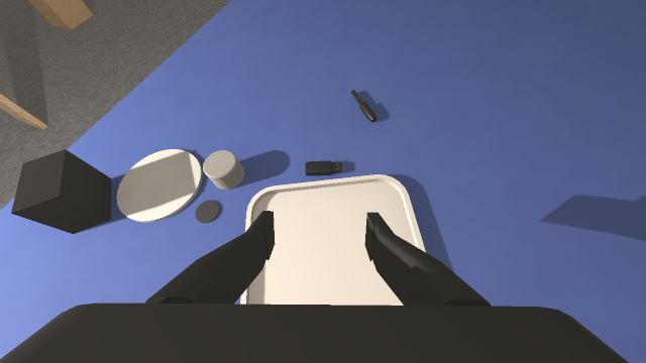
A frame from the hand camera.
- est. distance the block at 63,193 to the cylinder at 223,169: 13.7 cm.
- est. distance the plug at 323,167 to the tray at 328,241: 8.1 cm.
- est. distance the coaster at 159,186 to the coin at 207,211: 7.0 cm.
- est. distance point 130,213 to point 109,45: 254.1 cm.
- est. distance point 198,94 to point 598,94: 53.6 cm.
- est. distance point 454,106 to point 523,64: 13.9 cm.
